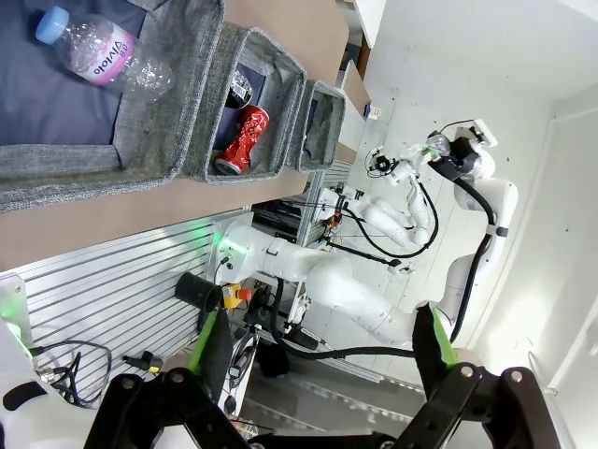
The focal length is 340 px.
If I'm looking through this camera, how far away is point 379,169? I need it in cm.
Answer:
202.7 cm
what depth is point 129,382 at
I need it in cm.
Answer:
9.0 cm
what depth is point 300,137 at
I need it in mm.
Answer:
738 mm
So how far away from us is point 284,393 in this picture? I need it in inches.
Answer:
130.7 in
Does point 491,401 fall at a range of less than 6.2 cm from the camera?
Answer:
no
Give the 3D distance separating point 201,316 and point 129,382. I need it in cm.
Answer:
103.2 cm
